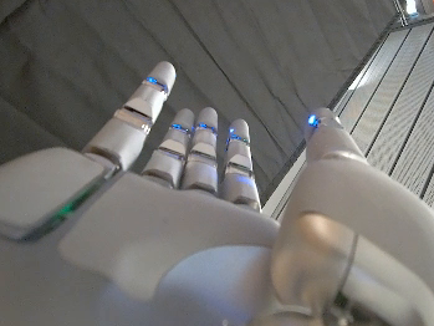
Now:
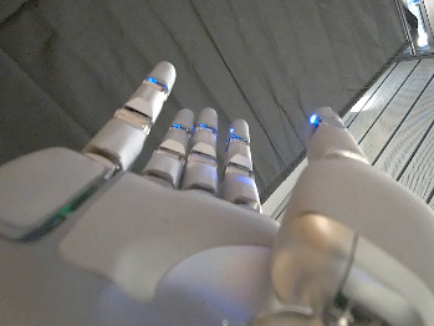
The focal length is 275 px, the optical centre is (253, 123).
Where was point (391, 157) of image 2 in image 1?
[391, 130]
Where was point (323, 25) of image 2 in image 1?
[311, 8]
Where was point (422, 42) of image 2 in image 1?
[411, 10]
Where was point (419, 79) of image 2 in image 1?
[412, 47]
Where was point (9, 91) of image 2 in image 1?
out of view
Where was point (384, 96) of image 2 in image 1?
[379, 69]
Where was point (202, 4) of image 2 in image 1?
[183, 3]
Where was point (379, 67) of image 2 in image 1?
[372, 43]
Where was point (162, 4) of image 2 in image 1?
[141, 9]
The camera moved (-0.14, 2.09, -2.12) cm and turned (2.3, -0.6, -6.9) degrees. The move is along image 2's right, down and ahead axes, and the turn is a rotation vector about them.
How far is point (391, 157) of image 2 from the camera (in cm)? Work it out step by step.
In image 1: (391, 130)
Lens distortion: small
Without the rotation = (391, 130) rotated by (-2.3, 0.6, 6.9) degrees = (393, 158)
Disparity in x = 393 - 391 = 2 px, too small to triangulate
Depth by eye ≈ 178.6 cm
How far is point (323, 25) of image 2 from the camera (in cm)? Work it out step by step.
In image 1: (311, 8)
Lens distortion: small, but non-square pixels can throw off triangulation
Depth by eye ≈ 102.5 cm
